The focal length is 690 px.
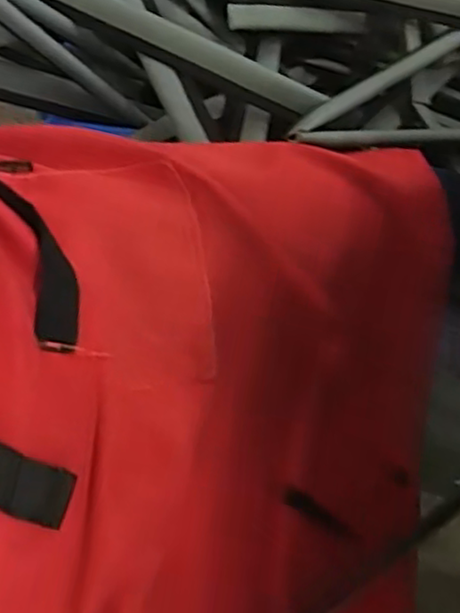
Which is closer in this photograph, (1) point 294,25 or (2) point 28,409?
(2) point 28,409

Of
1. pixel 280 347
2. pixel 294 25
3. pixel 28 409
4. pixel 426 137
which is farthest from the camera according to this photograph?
pixel 294 25

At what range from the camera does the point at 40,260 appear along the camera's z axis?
383 mm

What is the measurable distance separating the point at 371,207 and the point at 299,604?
26.2 centimetres

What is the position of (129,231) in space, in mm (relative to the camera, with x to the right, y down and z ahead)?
(-62, -47, 431)

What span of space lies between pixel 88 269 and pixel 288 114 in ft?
0.82

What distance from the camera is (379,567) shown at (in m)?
0.51

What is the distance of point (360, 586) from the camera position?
50.3cm

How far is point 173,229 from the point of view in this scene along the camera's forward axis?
44.0 centimetres

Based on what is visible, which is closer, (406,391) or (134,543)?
(134,543)

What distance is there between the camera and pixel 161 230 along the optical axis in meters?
0.44

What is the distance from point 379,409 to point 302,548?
106mm

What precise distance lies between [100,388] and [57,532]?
7.1 centimetres

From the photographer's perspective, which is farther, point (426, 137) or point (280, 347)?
point (426, 137)

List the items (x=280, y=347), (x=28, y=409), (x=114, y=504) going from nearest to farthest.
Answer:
(x=28, y=409) < (x=114, y=504) < (x=280, y=347)

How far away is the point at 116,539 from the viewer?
37.2 cm

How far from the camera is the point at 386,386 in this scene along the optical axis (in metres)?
0.51

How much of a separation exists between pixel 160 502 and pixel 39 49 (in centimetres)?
36.0

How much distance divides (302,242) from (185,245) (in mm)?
80

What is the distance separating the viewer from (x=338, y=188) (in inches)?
18.66

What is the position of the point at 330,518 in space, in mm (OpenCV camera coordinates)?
(70, 142, 505)

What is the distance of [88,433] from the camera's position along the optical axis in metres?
0.37

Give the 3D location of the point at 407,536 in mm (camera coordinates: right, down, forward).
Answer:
(127, 159, 521)
